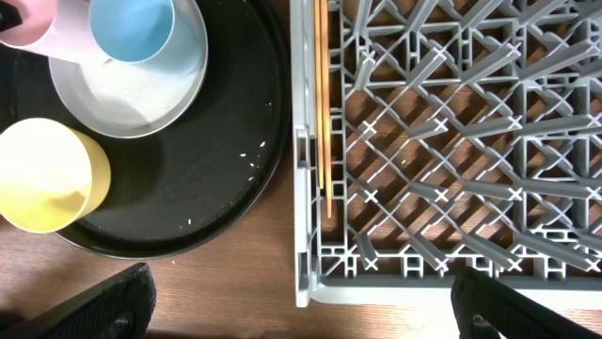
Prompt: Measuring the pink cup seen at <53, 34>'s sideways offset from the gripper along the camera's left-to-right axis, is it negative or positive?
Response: negative

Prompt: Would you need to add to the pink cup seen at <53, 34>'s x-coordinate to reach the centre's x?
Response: yes

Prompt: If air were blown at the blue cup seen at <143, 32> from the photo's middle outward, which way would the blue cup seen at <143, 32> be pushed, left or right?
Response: left

